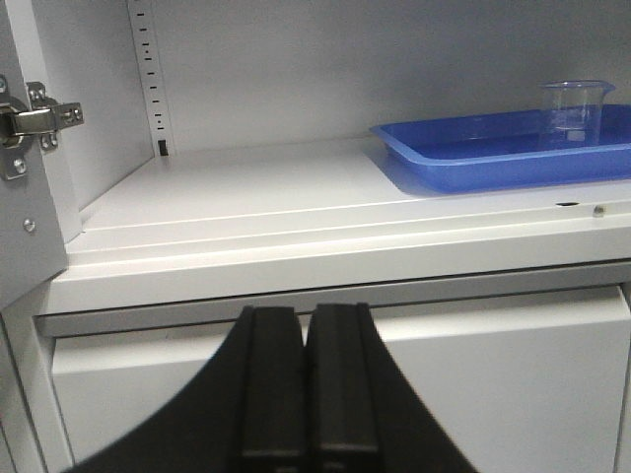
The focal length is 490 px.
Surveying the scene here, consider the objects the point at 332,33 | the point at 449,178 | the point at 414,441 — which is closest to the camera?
the point at 414,441

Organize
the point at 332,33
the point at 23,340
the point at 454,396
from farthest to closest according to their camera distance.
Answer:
the point at 332,33 > the point at 454,396 > the point at 23,340

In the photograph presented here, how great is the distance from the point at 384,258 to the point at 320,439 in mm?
261

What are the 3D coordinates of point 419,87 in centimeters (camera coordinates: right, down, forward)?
(17.2, -19.1, 73.5)

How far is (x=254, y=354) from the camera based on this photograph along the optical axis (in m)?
0.10

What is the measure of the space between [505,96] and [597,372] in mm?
496

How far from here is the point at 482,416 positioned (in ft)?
1.20

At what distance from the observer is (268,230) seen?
0.37 metres

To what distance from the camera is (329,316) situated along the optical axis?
0.11m

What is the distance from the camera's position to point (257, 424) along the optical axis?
0.08 meters

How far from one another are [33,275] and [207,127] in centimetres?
46.2

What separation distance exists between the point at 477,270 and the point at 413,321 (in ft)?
0.19

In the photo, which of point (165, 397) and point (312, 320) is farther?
point (165, 397)

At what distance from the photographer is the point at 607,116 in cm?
62.3

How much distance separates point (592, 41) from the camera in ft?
2.41

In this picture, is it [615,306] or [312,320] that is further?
[615,306]

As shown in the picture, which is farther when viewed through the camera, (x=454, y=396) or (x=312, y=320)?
(x=454, y=396)

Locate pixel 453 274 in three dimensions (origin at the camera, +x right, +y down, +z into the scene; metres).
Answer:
(0.103, 0.042, 0.339)

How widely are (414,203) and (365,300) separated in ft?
0.34

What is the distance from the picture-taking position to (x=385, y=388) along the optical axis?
84 mm

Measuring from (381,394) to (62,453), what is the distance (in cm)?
36.2

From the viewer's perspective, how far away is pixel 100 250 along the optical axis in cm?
34.8

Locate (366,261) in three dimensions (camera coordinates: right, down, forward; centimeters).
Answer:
(4.1, 3.2, 32.8)
